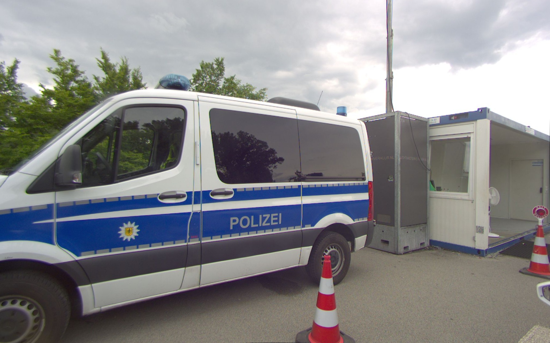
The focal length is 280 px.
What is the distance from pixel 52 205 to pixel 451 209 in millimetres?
6578

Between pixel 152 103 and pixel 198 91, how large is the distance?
1.63 feet

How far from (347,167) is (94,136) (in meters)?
3.51

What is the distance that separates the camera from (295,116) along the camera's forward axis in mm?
3568

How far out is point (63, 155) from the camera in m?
3.56

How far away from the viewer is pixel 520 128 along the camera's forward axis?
6926 mm

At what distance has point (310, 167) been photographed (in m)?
3.52

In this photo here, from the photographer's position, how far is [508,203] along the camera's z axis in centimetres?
991

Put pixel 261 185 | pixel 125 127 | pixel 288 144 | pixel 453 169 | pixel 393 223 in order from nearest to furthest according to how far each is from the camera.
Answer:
pixel 261 185
pixel 288 144
pixel 125 127
pixel 393 223
pixel 453 169

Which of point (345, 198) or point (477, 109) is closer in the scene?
point (345, 198)

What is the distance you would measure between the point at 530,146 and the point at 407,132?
6817 mm

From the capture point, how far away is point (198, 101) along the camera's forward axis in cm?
291

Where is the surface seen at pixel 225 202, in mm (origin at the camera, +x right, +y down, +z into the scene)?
(-542, 294, 2986)

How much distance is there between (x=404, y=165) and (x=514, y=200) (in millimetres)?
7086

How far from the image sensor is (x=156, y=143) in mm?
4215

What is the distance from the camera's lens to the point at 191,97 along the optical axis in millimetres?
2860

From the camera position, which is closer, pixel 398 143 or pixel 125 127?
pixel 125 127

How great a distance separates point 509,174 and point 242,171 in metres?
10.0

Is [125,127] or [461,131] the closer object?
[125,127]

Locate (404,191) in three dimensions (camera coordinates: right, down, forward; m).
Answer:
(2.56, 0.34, 5.68)

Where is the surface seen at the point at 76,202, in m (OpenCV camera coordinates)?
(-1.58, 0.22, 2.23)

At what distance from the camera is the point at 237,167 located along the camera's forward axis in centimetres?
490

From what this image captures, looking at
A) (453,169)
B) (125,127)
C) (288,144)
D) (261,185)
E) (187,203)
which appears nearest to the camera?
(187,203)
